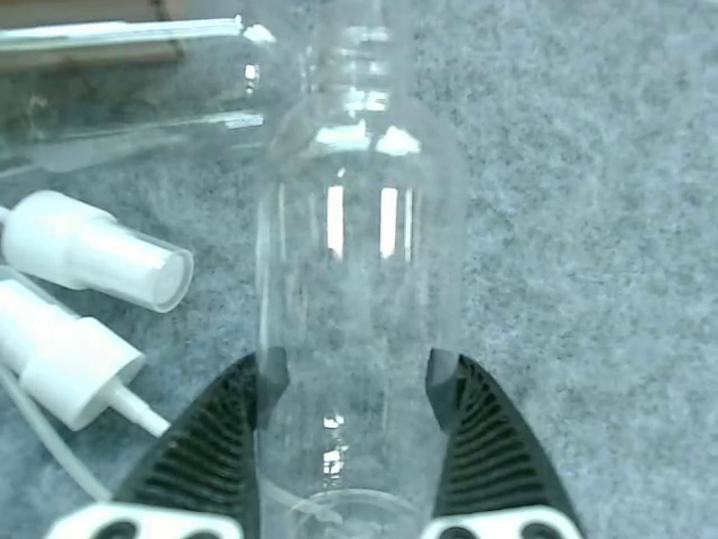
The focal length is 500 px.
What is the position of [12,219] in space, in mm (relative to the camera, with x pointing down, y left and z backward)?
(-12, 89, -126)

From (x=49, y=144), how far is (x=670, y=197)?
0.188 metres

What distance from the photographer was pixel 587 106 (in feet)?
0.540

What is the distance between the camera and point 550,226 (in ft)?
0.501

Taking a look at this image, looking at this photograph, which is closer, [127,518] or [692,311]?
[127,518]

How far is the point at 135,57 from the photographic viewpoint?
14.9 centimetres

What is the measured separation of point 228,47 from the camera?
16.1 cm

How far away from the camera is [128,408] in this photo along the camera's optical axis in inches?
4.87

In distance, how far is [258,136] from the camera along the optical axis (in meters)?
0.154

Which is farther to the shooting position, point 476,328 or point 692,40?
point 692,40

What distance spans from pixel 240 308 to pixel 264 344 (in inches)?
0.48

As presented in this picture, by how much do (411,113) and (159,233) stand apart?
0.274 ft

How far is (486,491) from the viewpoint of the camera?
0.094 meters

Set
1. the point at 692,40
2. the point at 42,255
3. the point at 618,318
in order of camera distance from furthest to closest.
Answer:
1. the point at 692,40
2. the point at 618,318
3. the point at 42,255

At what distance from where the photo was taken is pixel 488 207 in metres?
0.153

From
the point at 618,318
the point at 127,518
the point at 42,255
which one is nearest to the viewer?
the point at 127,518

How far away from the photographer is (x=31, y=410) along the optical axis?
13.0 centimetres

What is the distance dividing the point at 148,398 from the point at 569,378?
114mm

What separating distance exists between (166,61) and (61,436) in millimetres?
112

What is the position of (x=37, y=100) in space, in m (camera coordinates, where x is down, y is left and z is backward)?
(-0.051, 0.100, -0.152)

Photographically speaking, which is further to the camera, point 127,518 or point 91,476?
point 91,476

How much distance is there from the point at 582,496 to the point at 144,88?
0.172 meters

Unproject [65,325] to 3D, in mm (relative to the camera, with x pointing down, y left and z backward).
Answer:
(14, 76, -127)
